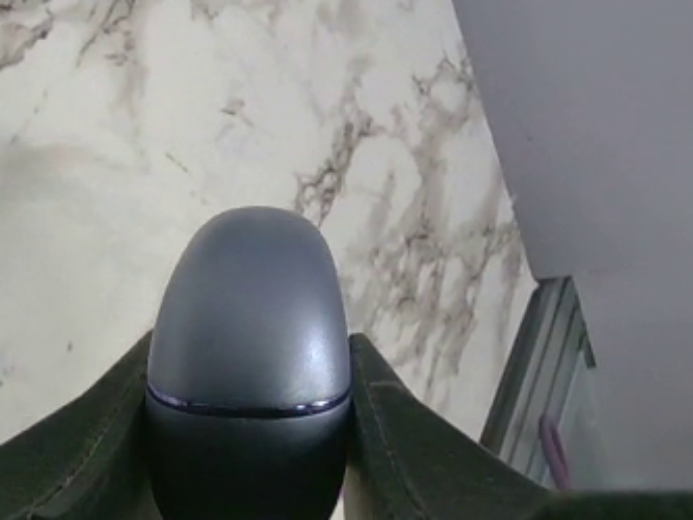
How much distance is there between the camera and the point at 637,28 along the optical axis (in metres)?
0.513

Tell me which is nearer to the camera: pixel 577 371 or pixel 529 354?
pixel 529 354

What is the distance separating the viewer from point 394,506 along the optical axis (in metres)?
0.074

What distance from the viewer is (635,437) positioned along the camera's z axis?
705 mm

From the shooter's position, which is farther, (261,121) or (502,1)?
(502,1)

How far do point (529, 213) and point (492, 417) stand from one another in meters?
0.180

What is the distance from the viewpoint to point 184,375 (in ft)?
0.323

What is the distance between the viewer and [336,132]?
0.362 meters

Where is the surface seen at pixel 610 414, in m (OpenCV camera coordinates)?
(0.221, 0.130, 0.701)

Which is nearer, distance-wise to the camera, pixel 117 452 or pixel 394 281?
pixel 117 452

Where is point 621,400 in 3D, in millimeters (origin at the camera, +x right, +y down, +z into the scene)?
(226, 116, 688)

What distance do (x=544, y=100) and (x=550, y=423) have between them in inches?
8.68

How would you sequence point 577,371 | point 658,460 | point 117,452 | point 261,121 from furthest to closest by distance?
point 658,460
point 577,371
point 261,121
point 117,452

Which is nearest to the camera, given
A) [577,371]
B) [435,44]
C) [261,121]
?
[261,121]

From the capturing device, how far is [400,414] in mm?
102

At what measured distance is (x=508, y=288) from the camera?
21.73 inches

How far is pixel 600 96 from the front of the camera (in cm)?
54.7

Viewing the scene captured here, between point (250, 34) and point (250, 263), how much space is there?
221 mm

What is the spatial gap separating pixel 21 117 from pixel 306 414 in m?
0.153

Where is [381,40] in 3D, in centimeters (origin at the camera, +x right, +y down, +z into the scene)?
(1.7, -11.0, 41.1)

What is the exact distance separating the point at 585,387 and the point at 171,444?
0.623 m

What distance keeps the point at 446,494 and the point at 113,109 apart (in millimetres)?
196

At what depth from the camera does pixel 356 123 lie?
381mm
